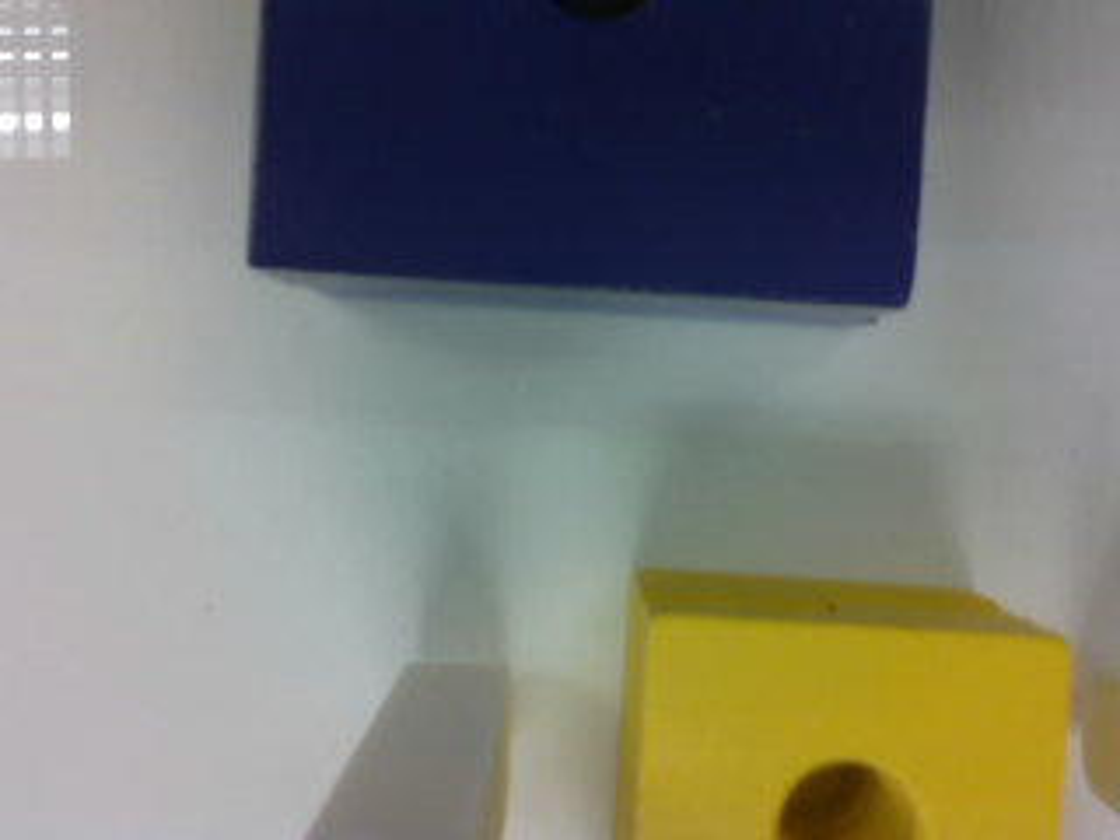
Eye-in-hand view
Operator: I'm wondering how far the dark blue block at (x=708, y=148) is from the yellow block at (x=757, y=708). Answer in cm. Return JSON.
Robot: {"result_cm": 6.7}
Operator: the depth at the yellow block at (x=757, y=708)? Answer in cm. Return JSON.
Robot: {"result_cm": 12.8}
